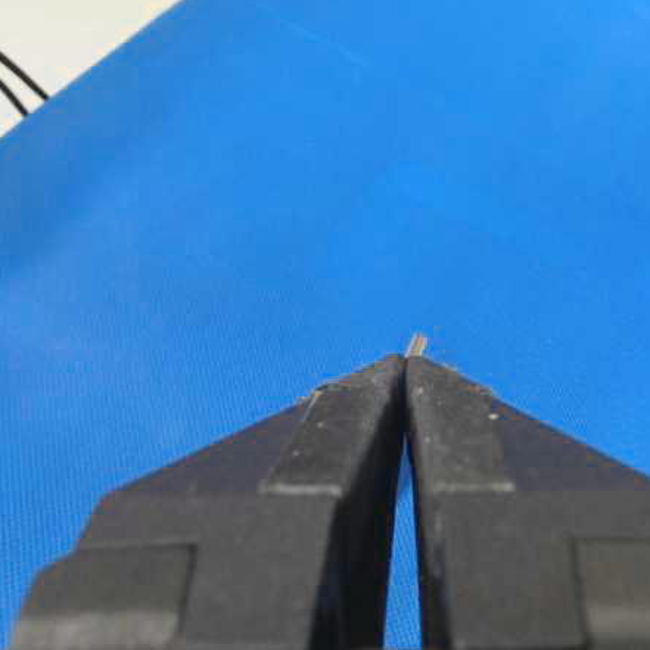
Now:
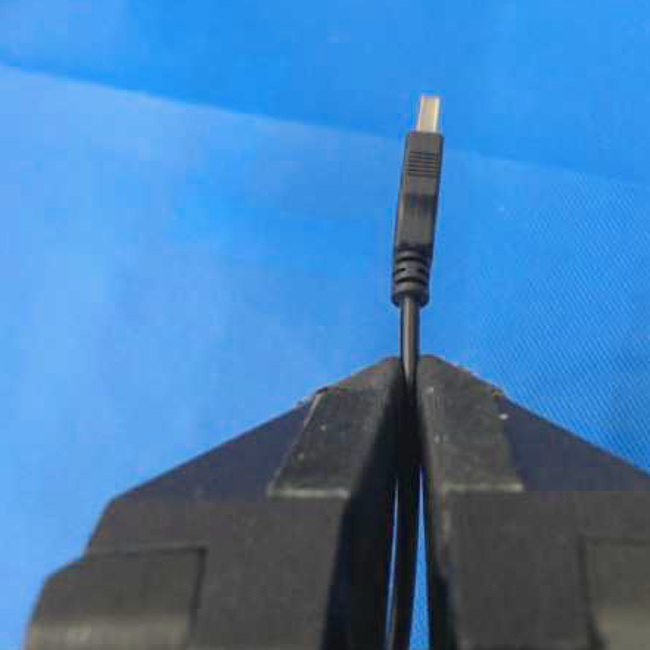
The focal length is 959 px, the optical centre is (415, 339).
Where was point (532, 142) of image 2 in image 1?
out of view
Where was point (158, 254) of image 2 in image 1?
out of view
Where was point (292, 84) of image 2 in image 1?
out of view
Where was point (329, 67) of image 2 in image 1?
out of view
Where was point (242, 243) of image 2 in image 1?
out of view
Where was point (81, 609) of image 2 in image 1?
on the gripper
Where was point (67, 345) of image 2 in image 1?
out of view
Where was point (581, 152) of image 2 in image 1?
out of view
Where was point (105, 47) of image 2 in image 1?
out of view
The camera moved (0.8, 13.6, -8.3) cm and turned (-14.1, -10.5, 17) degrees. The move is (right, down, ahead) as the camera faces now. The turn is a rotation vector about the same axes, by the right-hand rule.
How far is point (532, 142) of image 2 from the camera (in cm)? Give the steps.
In image 1: out of view, so can't triangulate
Estimated depth ≈ 29.2 cm
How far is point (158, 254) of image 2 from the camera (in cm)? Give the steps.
In image 1: out of view, so can't triangulate
Estimated depth ≈ 28.5 cm
